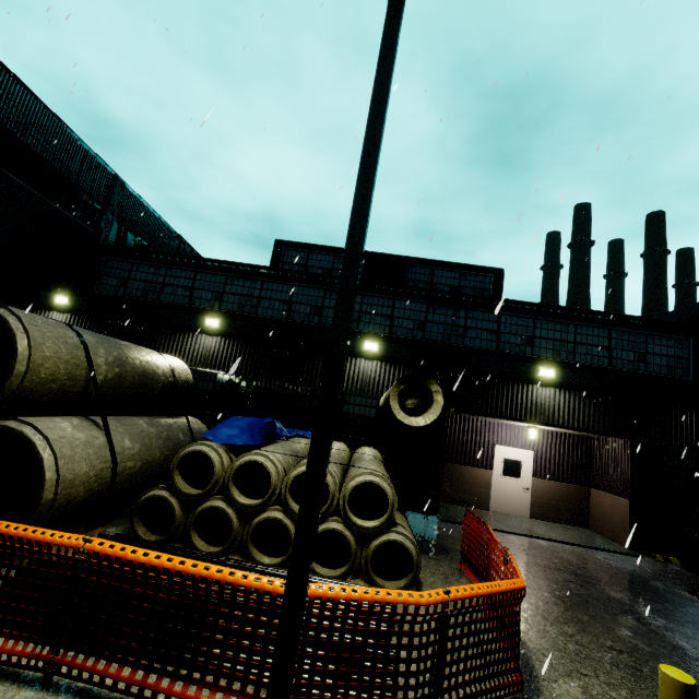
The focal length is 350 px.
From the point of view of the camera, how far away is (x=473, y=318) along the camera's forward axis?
12859mm

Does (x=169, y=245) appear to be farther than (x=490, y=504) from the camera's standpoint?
Yes

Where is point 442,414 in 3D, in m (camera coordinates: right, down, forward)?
(3.24, 2.26, 12.13)

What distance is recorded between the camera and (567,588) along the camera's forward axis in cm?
743

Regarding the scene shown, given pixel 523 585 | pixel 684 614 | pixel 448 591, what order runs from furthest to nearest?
1. pixel 684 614
2. pixel 523 585
3. pixel 448 591

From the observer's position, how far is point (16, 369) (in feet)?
18.2

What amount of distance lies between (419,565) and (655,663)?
139 inches

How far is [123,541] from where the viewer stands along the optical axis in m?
5.81

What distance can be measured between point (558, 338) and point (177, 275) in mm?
14528

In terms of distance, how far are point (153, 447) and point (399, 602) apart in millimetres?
6536

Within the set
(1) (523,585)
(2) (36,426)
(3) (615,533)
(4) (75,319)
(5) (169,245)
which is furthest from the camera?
(5) (169,245)

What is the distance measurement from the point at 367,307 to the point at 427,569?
8551mm

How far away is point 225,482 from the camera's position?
657 centimetres

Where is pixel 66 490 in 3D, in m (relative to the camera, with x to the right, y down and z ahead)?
(-4.38, 2.19, 5.41)

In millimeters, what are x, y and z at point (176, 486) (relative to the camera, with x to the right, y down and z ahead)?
(-3214, 2545, 6488)

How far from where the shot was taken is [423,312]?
13.0 meters

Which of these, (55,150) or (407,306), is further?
(55,150)

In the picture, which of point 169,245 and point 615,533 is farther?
point 169,245

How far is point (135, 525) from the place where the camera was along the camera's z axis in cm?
642

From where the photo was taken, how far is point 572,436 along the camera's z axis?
1370cm

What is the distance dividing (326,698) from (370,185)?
4.79 metres

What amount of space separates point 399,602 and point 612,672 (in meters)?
3.99

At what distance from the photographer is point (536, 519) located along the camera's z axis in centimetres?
1322
